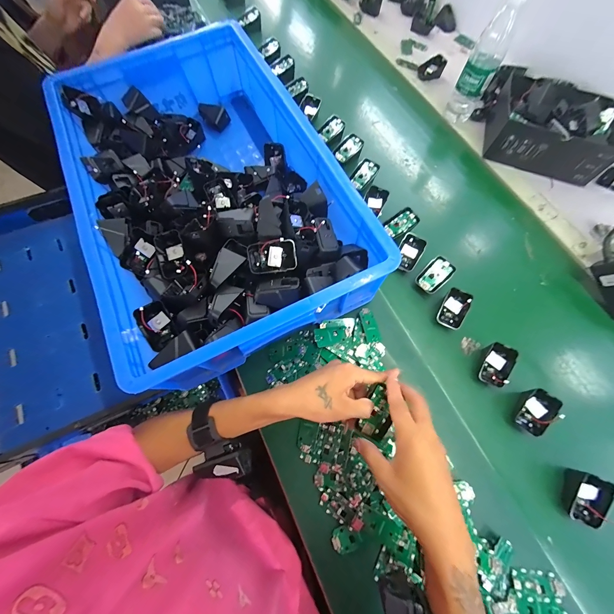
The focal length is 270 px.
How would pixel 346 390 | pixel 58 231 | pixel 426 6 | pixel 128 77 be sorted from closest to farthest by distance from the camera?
pixel 346 390 < pixel 128 77 < pixel 58 231 < pixel 426 6

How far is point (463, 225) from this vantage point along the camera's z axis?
1.939 ft

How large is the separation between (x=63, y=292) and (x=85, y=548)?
0.736 meters

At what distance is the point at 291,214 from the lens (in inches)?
17.01

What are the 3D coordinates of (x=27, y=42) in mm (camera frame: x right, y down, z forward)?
(-680, -642, 656)

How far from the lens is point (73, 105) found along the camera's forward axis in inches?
20.83

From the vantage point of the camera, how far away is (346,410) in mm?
319

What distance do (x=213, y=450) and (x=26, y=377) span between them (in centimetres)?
61.4

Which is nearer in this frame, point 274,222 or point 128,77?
point 274,222

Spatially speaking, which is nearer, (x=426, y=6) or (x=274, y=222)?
(x=274, y=222)

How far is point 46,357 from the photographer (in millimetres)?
656

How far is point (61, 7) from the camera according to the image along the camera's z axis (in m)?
0.704

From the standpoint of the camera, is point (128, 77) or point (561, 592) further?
point (128, 77)

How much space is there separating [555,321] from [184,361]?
0.718m

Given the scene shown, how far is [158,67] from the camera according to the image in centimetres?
57.2

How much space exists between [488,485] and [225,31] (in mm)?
954

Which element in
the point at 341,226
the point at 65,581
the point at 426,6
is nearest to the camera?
the point at 65,581

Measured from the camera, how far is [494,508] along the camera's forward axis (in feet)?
1.272

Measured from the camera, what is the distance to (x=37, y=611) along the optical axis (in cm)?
16.7

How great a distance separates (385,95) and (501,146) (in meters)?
0.326

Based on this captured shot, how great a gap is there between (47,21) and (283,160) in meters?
0.814

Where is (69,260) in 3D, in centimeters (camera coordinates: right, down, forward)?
(-66.5, -13.1, 75.5)

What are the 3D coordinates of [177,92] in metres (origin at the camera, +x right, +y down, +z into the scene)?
(-0.295, -0.488, 0.614)
